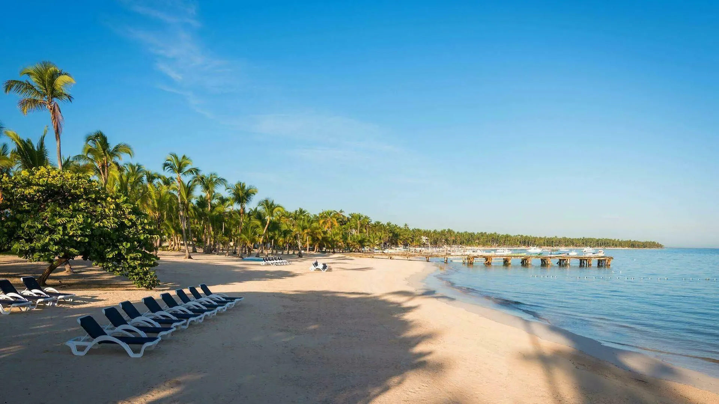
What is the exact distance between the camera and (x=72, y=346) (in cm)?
722

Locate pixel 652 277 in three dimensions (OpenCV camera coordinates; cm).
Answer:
(3784, 968, 4862)

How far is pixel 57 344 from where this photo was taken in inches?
306

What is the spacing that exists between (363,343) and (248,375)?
3.68 meters

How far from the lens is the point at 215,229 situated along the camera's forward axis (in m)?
54.0

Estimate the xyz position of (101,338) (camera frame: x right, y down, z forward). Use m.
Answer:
(-4.99, 2.64, 7.30)

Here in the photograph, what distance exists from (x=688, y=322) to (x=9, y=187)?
99.4ft

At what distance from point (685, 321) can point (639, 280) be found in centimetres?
2862

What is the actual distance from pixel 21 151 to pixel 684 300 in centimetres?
4280

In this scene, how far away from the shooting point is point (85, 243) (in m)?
13.7

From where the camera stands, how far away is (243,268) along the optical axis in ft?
98.4

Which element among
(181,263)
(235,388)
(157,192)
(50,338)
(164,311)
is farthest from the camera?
(157,192)

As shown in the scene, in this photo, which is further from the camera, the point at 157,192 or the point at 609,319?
the point at 157,192

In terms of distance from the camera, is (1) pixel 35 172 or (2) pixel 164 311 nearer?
(2) pixel 164 311

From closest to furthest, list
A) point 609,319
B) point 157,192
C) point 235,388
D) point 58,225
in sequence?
point 235,388
point 58,225
point 609,319
point 157,192

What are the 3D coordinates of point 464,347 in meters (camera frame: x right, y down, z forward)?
(2.92, 4.06, 10.52)

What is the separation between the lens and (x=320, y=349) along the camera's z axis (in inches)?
360

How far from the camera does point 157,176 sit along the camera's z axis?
48281 mm

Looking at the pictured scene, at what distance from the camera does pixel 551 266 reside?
73.0 meters

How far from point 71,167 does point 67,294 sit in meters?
20.3

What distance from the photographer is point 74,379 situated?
6121mm

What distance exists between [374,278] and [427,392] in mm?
22229

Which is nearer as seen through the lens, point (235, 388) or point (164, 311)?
point (235, 388)
